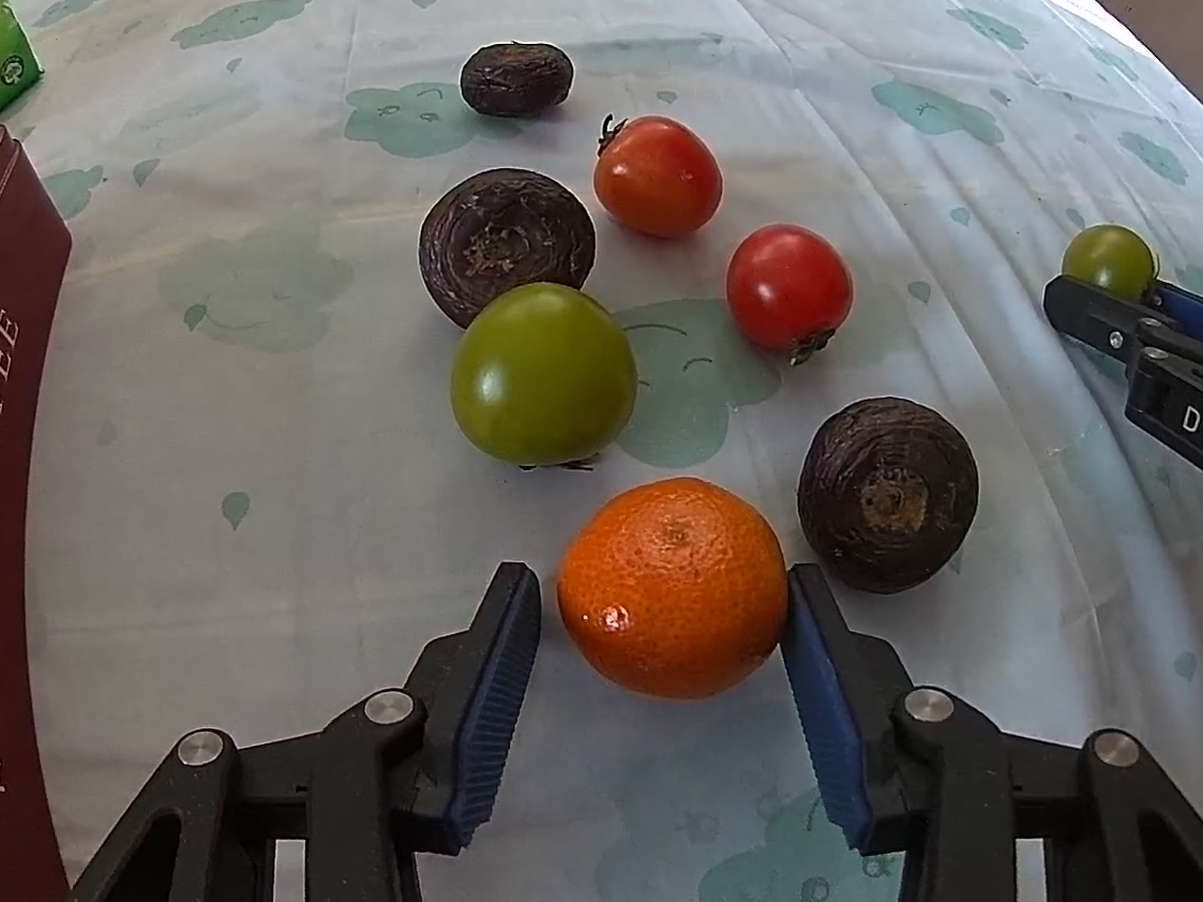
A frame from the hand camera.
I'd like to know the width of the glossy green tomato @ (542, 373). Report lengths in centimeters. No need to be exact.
approximately 4 centimeters

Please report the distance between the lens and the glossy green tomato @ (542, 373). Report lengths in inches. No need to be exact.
approximately 5 inches

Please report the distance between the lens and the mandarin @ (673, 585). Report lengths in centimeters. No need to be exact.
approximately 10 centimeters

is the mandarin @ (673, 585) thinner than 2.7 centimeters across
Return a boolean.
false

